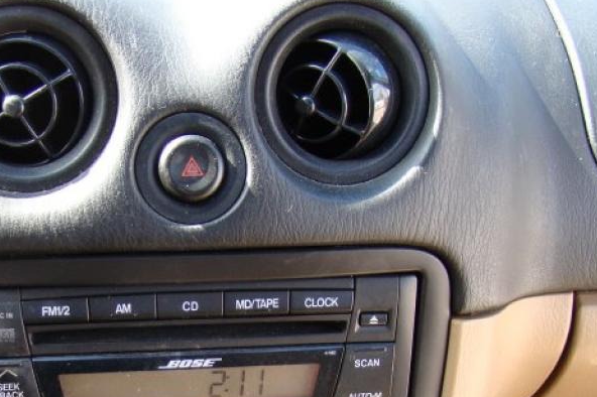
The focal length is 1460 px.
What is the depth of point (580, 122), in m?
0.617
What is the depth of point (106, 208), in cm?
55.8
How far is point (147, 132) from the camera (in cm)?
55.8
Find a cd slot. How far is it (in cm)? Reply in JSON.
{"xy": [187, 335], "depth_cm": 58.5}
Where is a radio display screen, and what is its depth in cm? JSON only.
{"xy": [191, 387], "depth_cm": 59.3}
